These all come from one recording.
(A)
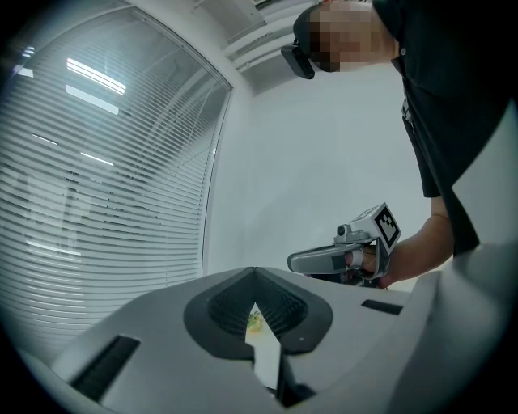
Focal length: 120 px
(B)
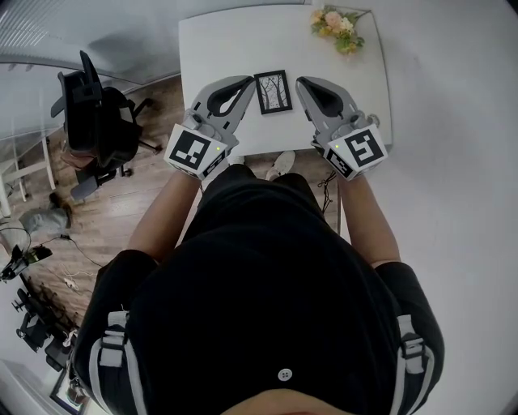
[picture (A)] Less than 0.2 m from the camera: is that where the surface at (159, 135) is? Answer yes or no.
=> no
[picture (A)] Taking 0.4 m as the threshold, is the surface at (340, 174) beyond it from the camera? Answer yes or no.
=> yes
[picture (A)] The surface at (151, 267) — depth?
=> I'd say 0.340 m.
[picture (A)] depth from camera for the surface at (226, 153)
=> Somewhere near 0.728 m.
